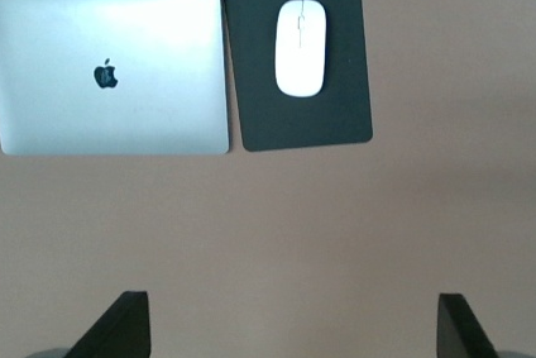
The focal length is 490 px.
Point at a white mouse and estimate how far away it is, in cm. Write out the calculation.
Position in the image: (301, 19)
Opposite edges: (275, 47), (323, 48)
Span in pixels = sqrt((323 - 275)^2 + (48 - 47)^2) = 48 px
True span: about 5.7 cm
Depth = focal length * true span / span in pixels = 490 * 5.7 / 48 = 58.2 cm
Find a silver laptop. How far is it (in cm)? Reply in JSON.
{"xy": [108, 70], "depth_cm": 60.6}
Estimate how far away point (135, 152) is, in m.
0.62
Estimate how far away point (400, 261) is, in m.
0.64
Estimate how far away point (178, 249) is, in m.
0.65
